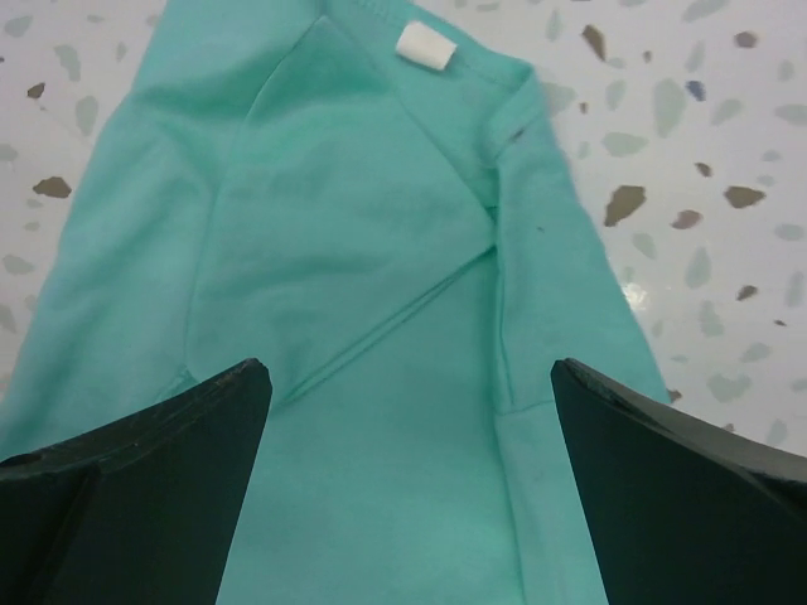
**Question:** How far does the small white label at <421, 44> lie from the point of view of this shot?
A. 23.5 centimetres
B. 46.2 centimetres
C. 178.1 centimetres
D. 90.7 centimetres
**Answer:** A

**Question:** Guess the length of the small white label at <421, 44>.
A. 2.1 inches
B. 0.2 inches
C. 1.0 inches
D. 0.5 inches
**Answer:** C

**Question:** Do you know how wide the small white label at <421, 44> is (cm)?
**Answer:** 1.7 centimetres

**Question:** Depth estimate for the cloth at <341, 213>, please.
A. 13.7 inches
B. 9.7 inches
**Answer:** B

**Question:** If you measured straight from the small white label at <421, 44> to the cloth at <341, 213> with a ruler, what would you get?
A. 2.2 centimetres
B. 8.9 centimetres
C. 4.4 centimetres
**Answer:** B

